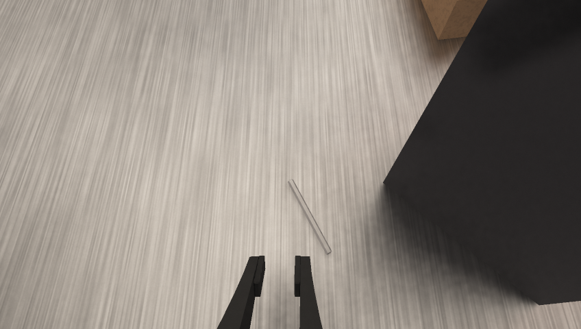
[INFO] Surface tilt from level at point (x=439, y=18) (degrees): 90 degrees
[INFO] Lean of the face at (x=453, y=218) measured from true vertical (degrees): 0 degrees
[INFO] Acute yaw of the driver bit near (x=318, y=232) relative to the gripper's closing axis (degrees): 63 degrees
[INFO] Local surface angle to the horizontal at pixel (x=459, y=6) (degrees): 90 degrees
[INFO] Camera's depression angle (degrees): 65 degrees
